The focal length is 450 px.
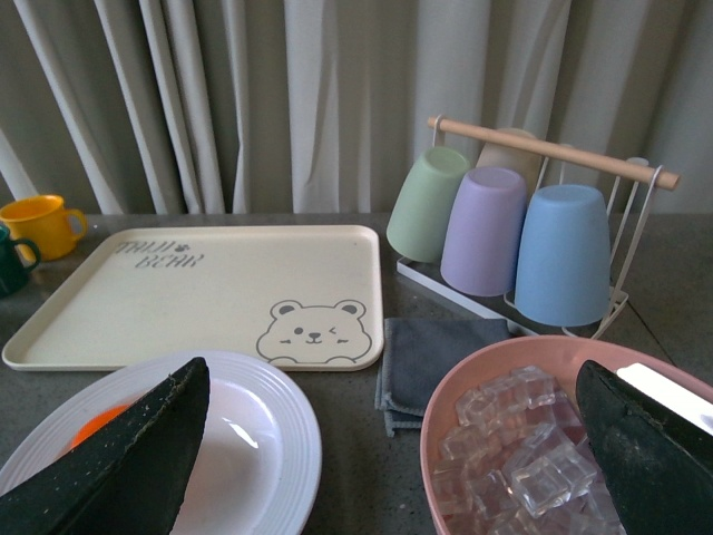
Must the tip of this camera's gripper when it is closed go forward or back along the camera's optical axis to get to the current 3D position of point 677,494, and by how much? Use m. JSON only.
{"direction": "back", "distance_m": 0.028}

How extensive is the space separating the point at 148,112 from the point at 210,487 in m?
0.509

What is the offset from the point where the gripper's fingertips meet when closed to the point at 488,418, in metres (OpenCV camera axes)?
(0.077, 0.072, 0.186)

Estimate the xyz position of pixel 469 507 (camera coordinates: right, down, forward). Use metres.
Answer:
(0.064, 0.133, 0.249)

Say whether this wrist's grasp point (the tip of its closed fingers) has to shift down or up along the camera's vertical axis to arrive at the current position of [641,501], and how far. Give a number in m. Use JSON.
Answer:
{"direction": "down", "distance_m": 0.019}

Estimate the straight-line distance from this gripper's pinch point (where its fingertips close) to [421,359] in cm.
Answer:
31.6

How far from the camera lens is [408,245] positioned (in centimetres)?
47.5

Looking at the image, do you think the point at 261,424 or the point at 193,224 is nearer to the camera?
the point at 261,424

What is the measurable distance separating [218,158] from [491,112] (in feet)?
1.292

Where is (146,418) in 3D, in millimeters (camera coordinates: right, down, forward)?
(-37, 25, 77)

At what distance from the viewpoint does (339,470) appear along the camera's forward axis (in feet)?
1.078

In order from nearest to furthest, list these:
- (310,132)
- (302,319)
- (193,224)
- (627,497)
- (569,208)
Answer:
(627,497)
(569,208)
(302,319)
(310,132)
(193,224)

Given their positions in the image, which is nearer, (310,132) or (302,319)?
(302,319)

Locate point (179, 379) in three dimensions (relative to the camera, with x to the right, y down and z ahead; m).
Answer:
(-0.035, 0.021, 0.088)

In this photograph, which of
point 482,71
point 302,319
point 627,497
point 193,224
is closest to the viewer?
point 627,497

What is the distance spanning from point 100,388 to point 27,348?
0.481ft

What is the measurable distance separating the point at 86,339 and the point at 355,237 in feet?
1.135

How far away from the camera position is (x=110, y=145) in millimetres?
657

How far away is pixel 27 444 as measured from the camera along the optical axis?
0.319 meters

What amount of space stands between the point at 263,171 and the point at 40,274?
0.325 meters

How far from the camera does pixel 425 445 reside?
0.792 feet

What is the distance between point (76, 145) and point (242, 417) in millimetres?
538

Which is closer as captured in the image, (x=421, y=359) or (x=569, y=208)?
(x=569, y=208)

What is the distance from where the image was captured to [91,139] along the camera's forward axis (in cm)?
63.3

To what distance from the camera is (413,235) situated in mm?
462

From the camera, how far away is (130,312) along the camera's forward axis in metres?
0.492

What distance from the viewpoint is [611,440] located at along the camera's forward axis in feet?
0.287
